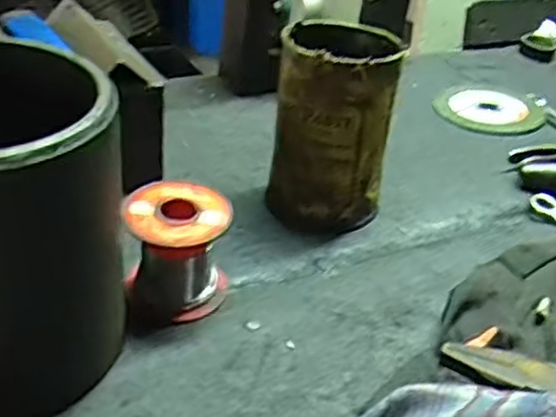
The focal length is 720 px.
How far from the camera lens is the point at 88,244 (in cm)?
30.0

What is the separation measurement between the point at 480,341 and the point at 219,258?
0.155 m

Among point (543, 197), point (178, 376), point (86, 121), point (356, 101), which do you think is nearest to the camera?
point (86, 121)

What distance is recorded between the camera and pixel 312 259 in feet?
1.428

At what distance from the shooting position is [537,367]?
1.127 ft

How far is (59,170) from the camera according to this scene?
0.262m

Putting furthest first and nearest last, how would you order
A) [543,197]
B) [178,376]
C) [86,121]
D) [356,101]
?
1. [543,197]
2. [356,101]
3. [178,376]
4. [86,121]

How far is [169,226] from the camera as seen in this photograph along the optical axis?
0.357 metres

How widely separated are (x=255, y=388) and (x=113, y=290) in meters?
0.081

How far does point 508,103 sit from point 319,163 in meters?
0.304

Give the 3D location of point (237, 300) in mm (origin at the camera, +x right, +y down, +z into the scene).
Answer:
(-22, 50, 397)

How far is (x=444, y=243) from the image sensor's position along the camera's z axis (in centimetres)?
46.5

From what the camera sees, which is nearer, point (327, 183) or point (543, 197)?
point (327, 183)

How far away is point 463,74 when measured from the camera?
737 mm

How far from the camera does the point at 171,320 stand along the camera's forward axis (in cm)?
38.0

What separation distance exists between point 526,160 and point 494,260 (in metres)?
0.152

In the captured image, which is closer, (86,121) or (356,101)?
(86,121)

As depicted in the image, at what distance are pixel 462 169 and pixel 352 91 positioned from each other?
7.05 inches

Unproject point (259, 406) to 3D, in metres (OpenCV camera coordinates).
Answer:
(-0.008, 0.092, 0.338)

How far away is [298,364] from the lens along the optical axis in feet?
1.176

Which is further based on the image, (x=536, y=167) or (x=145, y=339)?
(x=536, y=167)

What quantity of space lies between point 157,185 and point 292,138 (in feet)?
0.311

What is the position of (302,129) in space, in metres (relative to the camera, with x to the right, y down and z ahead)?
(0.015, -0.047, 0.431)
